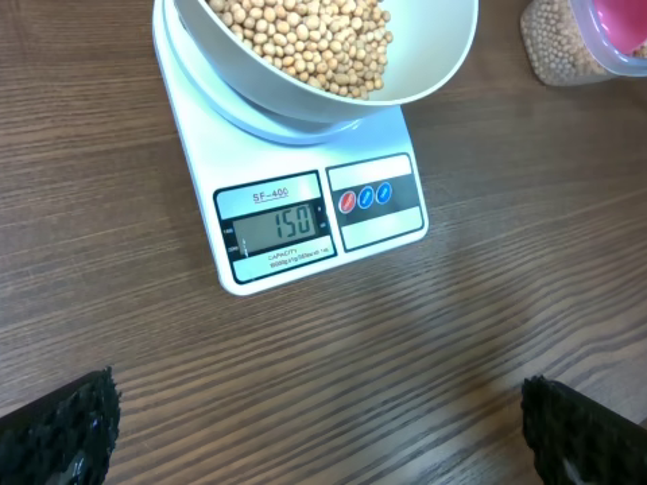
Input: The pink scoop: lateral and vertical shift needed to align the TCP, in millimeters? Answer in JSON. Positive means left and down.
Output: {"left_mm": -265, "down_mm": -79}
Input: Operator question: is the scale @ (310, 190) to the gripper's left in this view? Answer in JSON.
Output: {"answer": true}
Input: The gripper needs to line up with the white bowl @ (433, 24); what side-to-side move does that take, in millimeters? Answer in JSON. Use signs: + is left.
Output: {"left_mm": -60}
Input: Give the vertical distance between the gripper's pointing direction and the white bowl in the hand-mounted camera view. I need it in millimeters. Answer in JSON. Positive means down.
Output: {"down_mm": -75}
